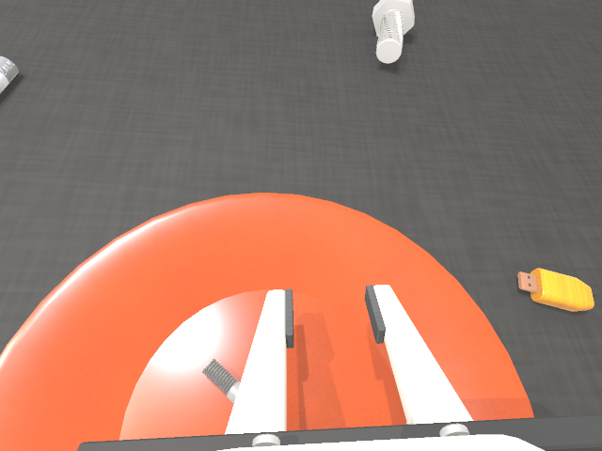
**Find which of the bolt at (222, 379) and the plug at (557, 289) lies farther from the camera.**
plug

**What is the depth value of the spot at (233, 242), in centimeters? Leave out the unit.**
13.5

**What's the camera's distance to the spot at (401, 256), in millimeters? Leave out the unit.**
134

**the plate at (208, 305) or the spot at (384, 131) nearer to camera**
plate at (208, 305)

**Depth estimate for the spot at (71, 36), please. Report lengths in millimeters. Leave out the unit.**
205

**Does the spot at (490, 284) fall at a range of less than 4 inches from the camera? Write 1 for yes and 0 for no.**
0

